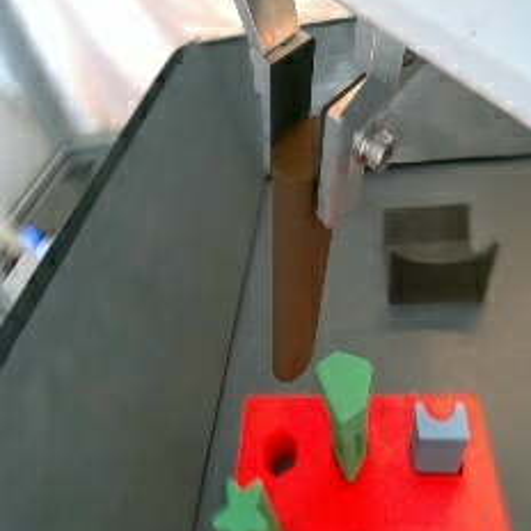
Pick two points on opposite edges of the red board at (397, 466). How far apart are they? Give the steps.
Actual size ≈ 22.8 cm
Edge pixels: (239, 466), (493, 466)
Apparent size = 493 − 239 = 254 px
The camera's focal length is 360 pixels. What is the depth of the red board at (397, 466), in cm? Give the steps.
Distance = focal length × actual size / apparent size = 360 × 22.8 / 254 = 32.3 cm
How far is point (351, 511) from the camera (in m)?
0.31
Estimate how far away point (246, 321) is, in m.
0.50
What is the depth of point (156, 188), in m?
0.49
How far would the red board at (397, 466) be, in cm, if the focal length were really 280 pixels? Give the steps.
Distance = focal length × actual size / apparent size = 280 × 22.8 / 254 = 25.1 cm
